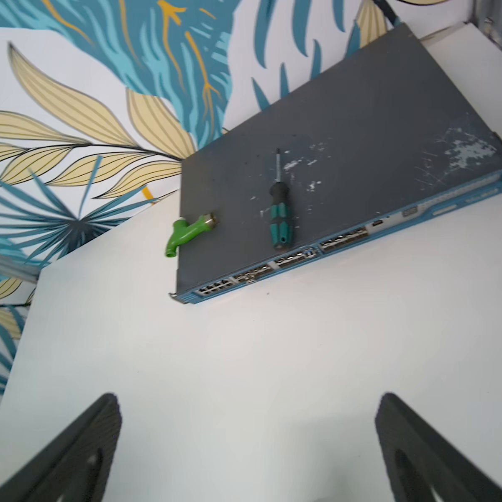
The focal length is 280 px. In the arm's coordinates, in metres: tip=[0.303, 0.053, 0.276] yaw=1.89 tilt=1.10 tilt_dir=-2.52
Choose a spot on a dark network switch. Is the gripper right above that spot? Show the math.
Dark network switch: pixel (352, 174)
Spot straight below the gripper: (376, 426)
Gap right in the picture ≈ 0.037 m, after correcting for the viewing angle (in raw pixels, the point is left of the landing spot)
Gap up in the picture ≈ 0.264 m
Picture right, in the arm's axes = (cos(yaw), sin(yaw)) = (cos(1.89), sin(1.89)) = (-0.314, 0.949)
Picture up, in the arm's axes = (-sin(yaw), cos(yaw)) = (-0.949, -0.314)
Move = gap right × picture right + gap up × picture up = 0.037 × (-0.314, 0.949) + 0.264 × (-0.949, -0.314) = (-0.262, -0.048) m
Goal = tip + move = (0.303, 0.053) + (-0.262, -0.048) = (0.041, 0.005) m
Distance to move = √((-0.262)² + (-0.048)²) = 0.266 m
Lined up (within 0.02 m)? 0.266 ≥ 0.02, so no
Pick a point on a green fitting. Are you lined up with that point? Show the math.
Green fitting: pixel (188, 230)
Spot straight below the gripper: (376, 426)
Gap right in the picture ≈ -0.222 m
Gap up in the picture ≈ 0.258 m
Picture right, in the arm's axes = (cos(yaw), sin(yaw)) = (cos(1.89), sin(1.89)) = (-0.314, 0.949)
Picture up, in the arm's axes = (-sin(yaw), cos(yaw)) = (-0.949, -0.314)
Move = gap right × picture right + gap up × picture up = -0.222 × (-0.314, 0.949) + 0.258 × (-0.949, -0.314) = (-0.175, -0.292) m
Goal = tip + move = (0.303, 0.053) + (-0.175, -0.292) = (0.128, -0.239) m
Distance to move = √((-0.175)² + (-0.292)²) = 0.340 m
Lined up (within 0.02 m)? 0.340 ≥ 0.02, so no
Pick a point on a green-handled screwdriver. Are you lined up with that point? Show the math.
Green-handled screwdriver: pixel (279, 218)
Spot straight below the gripper: (376, 426)
Gap right in the picture ≈ -0.057 m
Gap up in the picture ≈ 0.215 m
Picture right, in the arm's axes = (cos(yaw), sin(yaw)) = (cos(1.89), sin(1.89)) = (-0.314, 0.949)
Picture up, in the arm's axes = (-sin(yaw), cos(yaw)) = (-0.949, -0.314)
Move = gap right × picture right + gap up × picture up = -0.057 × (-0.314, 0.949) + 0.215 × (-0.949, -0.314) = (-0.186, -0.122) m
Goal = tip + move = (0.303, 0.053) + (-0.186, -0.122) = (0.117, -0.069) m
Distance to move = √((-0.186)² + (-0.122)²) = 0.222 m
Lined up (within 0.02 m)? 0.222 ≥ 0.02, so no
